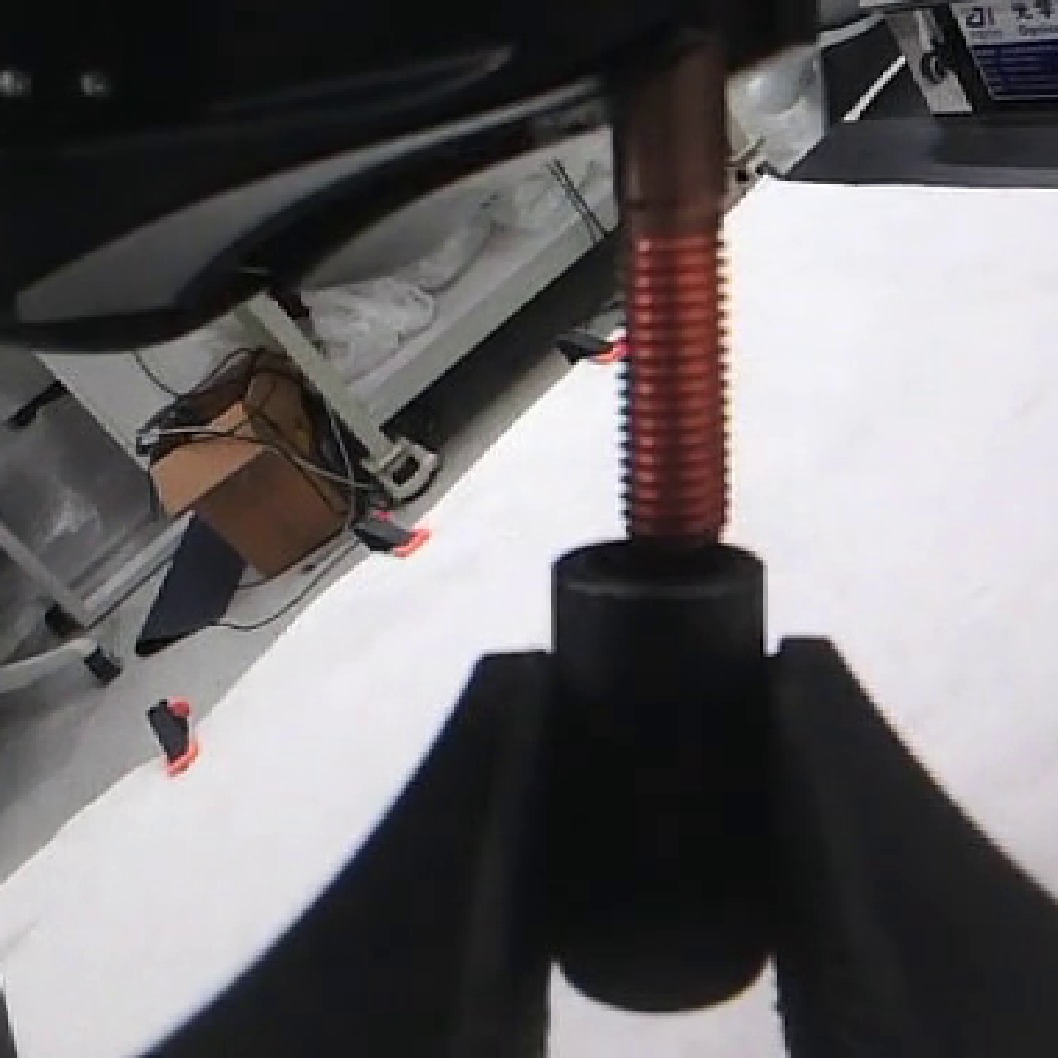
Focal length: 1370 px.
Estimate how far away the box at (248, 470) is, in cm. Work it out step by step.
True size ≈ 36.1 cm
Opposite edges: (201, 393), (301, 557)
Size in pixels = √((301 - 201)² + (557 - 393)²) = 192 px
Depth = focal length × true size / size in pixels = 1370 × 36.1 / 192 = 257.6 cm
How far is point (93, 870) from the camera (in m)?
0.67
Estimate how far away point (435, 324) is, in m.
2.58
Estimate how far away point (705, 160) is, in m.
0.11
